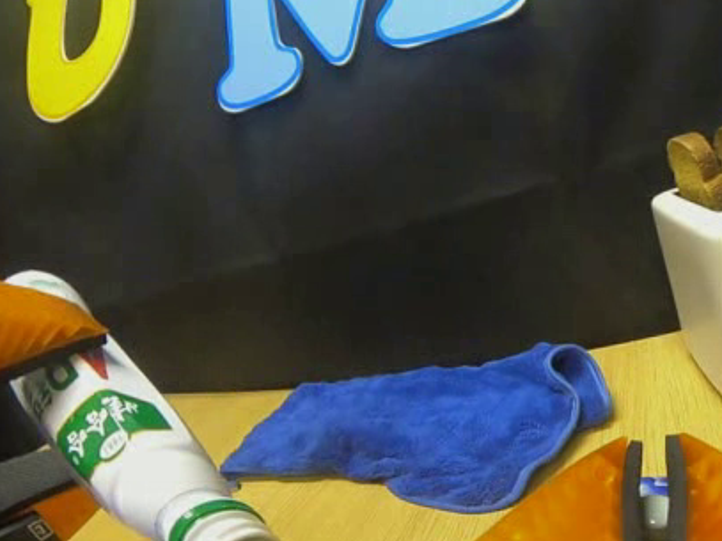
Distance from the spot at pixel x=690, y=355 to the spot at pixel x=470, y=160, in cm? Digits only.
29.8

depth of the blue cloth at x=430, y=423
[cm] Digits only.
45.6

Let me know the depth of the spot at pixel x=510, y=13. [cm] Digits only.
47.9

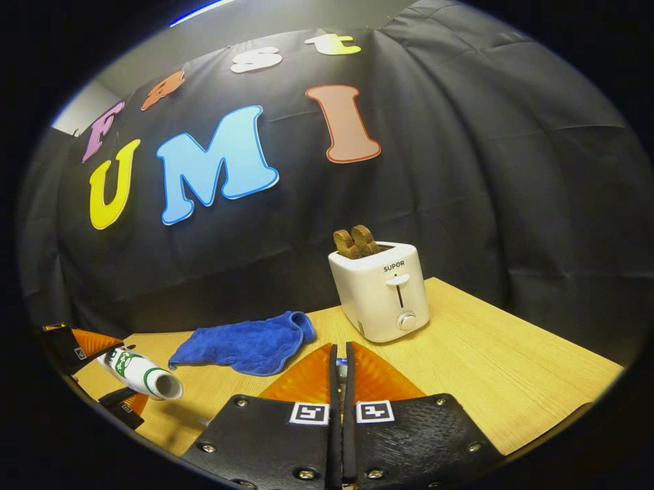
Distance from the spot at pixel x=215, y=146 to the toaster at x=381, y=292, in cm? Digits only.
59.1

depth of the spot at pixel x=473, y=184
[cm] Digits only.
47.0

Let me know the depth of the blue cloth at x=246, y=344. [cm] Digits only.
38.4

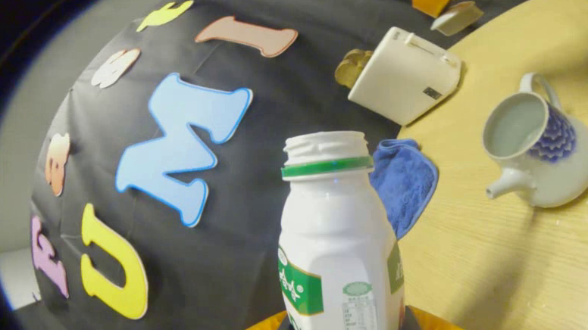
Distance from the spot at pixel x=415, y=263 to the spot at pixel x=441, y=197, in cm? Digits only.
10.9

depth of the spot at pixel x=176, y=54
[cm] Digits only.
56.5

Let me know the depth of the spot at pixel x=415, y=263. [cm] Digits only.
26.7

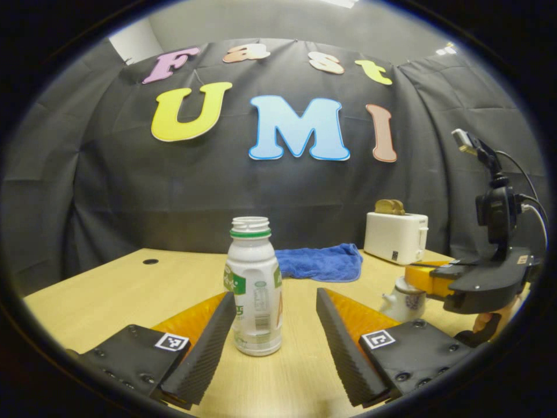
Distance from the teapot at x=402, y=299 to the spot at pixel x=372, y=214, in cm? Digits only.
43.2

depth of the teapot at x=402, y=299
[cm] Digits only.
19.3

Let me know the depth of the spot at pixel x=412, y=152. [cm] Digits only.
63.6

